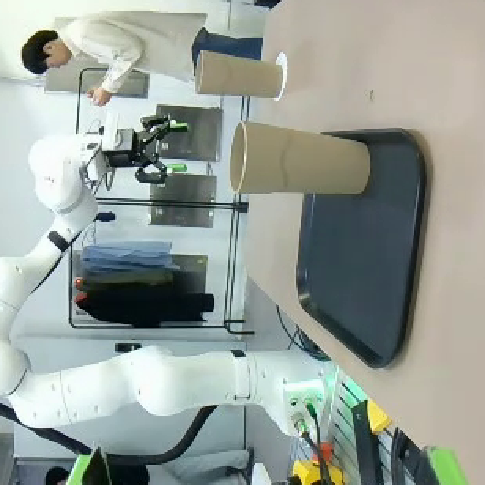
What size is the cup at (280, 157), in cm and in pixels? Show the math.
Physical size ≈ 16.8 cm
Endpoints: (230, 157), (369, 157)
Apparent size = 369 - 230 = 139 px
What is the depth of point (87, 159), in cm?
109.9
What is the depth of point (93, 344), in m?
4.432
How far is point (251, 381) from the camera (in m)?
1.127
